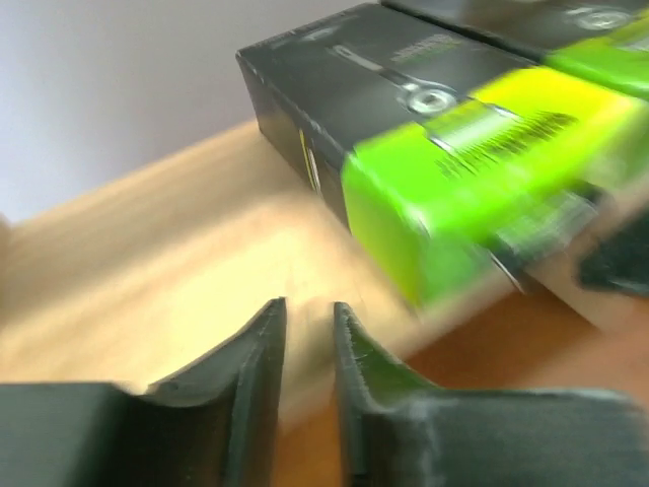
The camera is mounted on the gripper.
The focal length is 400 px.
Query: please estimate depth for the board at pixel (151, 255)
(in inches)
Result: Around 8.1 inches.
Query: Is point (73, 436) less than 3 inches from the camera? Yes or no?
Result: Yes.
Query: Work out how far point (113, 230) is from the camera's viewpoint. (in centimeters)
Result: Around 22.5 centimeters.
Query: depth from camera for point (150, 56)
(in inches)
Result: Around 11.8 inches.
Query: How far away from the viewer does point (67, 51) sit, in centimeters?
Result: Around 27.2 centimeters.
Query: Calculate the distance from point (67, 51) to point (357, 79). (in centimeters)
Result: Around 22.0 centimeters.
